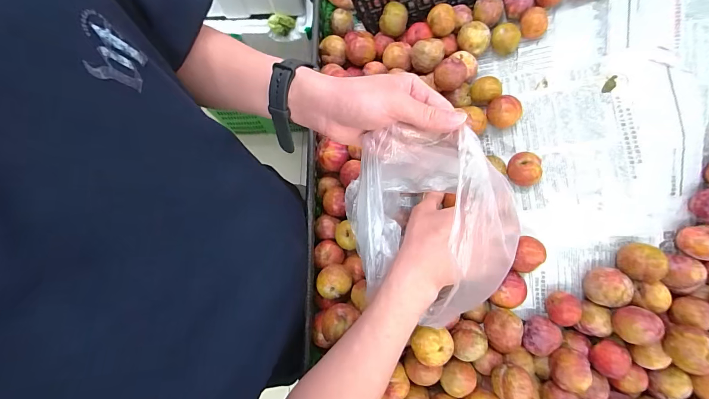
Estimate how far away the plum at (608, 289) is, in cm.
42.9
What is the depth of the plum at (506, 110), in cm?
48.9
